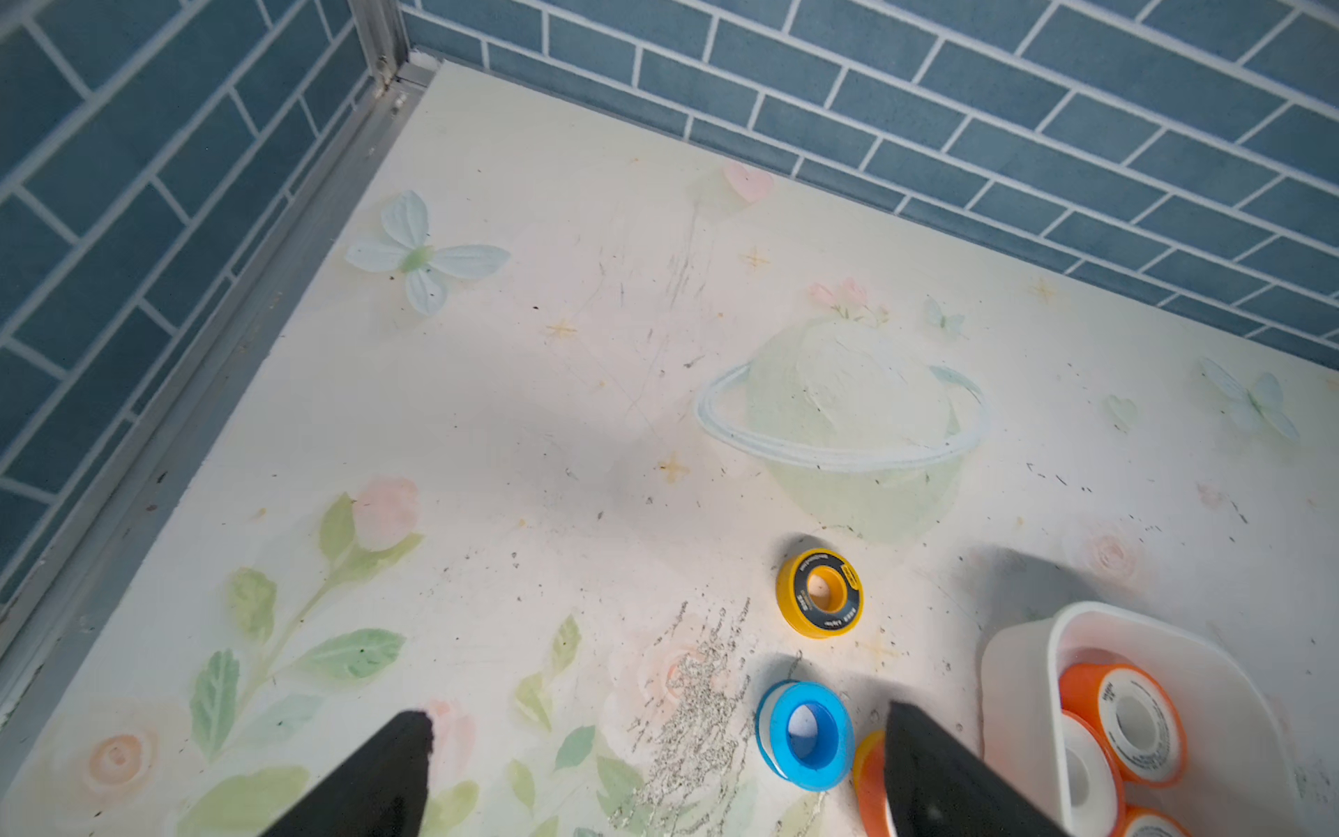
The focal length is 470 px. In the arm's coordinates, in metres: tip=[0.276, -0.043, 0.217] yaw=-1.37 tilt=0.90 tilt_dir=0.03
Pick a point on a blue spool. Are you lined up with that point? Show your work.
Blue spool: pixel (816, 768)
Spot straight below the gripper: (579, 684)
Offset right in the image ≈ 0.140 m
Offset up in the image ≈ -0.043 m
Image right, in the arm's axes = (cos(yaw), sin(yaw)) = (cos(-1.37), sin(-1.37)) = (0.199, -0.980)
Image up, in the arm's axes = (-sin(yaw), cos(yaw)) = (0.980, 0.199)
Move = offset right * image right + offset up * image up = 0.140 * (0.199, -0.980) + (-0.043) * (0.980, 0.199) = (-0.014, -0.146) m
Target = tip + move = (0.276, -0.043) + (-0.014, -0.146) = (0.262, -0.189) m
Length of the move = sqrt((-0.014)^2 + (-0.146)^2) = 0.147 m
Lined up (within 0.02 m)? 0.147 >= 0.02, so no
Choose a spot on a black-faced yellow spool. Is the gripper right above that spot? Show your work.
Black-faced yellow spool: pixel (820, 597)
Spot straight below the gripper: (579, 684)
Offset right in the image ≈ 0.163 m
Offset up in the image ≈ 0.050 m
Image right, in the arm's axes = (cos(yaw), sin(yaw)) = (cos(-1.37), sin(-1.37)) = (0.199, -0.980)
Image up, in the arm's axes = (-sin(yaw), cos(yaw)) = (0.980, 0.199)
Move = offset right * image right + offset up * image up = 0.163 * (0.199, -0.980) + 0.050 * (0.980, 0.199) = (0.081, -0.150) m
Target = tip + move = (0.276, -0.043) + (0.081, -0.150) = (0.357, -0.193) m
Length of the move = sqrt(0.081^2 + (-0.150)^2) = 0.170 m
Lined up (within 0.02 m)? 0.170 >= 0.02, so no
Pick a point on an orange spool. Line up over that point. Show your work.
Orange spool: pixel (1118, 699)
Spot straight below the gripper: (579, 684)
Offset right in the image ≈ 0.366 m
Offset up in the image ≈ -0.009 m
Image right, in the arm's axes = (cos(yaw), sin(yaw)) = (cos(-1.37), sin(-1.37)) = (0.199, -0.980)
Image up, in the arm's axes = (-sin(yaw), cos(yaw)) = (0.980, 0.199)
Move = offset right * image right + offset up * image up = 0.366 * (0.199, -0.980) + (-0.009) * (0.980, 0.199) = (0.064, -0.360) m
Target = tip + move = (0.276, -0.043) + (0.064, -0.360) = (0.340, -0.403) m
Length of the move = sqrt(0.064^2 + (-0.360)^2) = 0.366 m
Lined up to begin with (within 0.02 m)? 0.366 >= 0.02, so no
